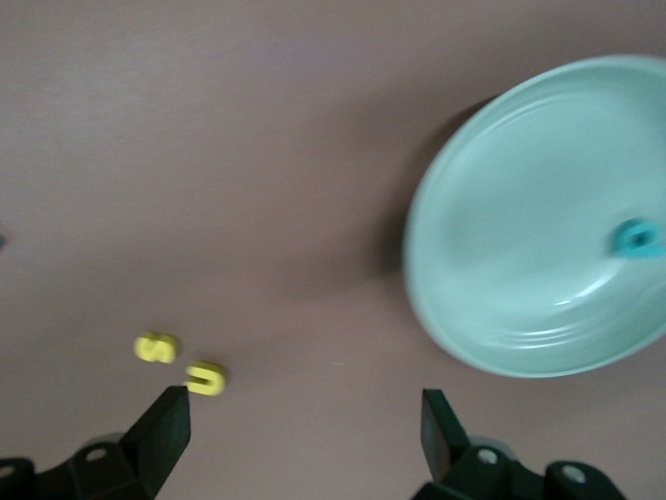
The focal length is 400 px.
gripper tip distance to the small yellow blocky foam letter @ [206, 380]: 16.3cm
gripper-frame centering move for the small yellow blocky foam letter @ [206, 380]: left by 8.4cm, down by 5.1cm
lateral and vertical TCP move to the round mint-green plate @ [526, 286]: right by 14.1cm, up by 2.3cm
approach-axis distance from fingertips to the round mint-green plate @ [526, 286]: 11.0cm
